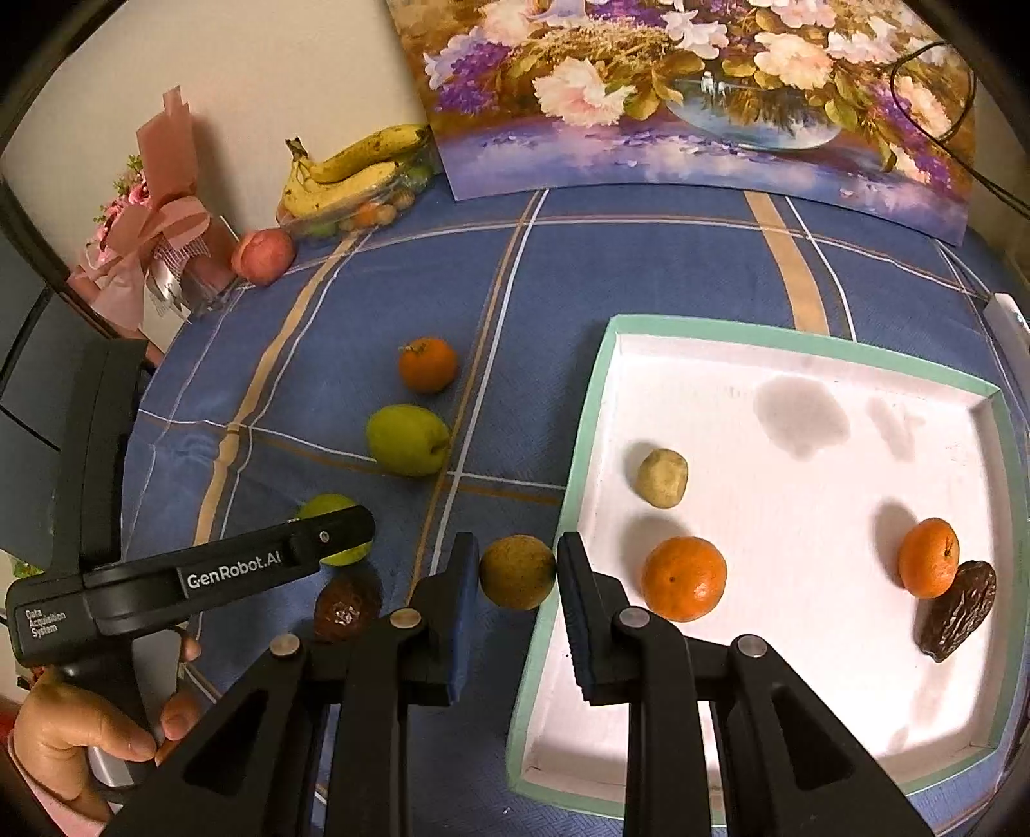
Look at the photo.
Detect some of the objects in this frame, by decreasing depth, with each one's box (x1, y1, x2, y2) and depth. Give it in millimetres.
red peach: [230, 228, 295, 287]; 383 mm
clear plastic fruit container: [276, 142, 442, 242]; 366 mm
yellow banana: [282, 140, 400, 218]; 364 mm
yellow banana: [308, 124, 429, 184]; 316 mm
small beige longan: [635, 449, 688, 509]; 161 mm

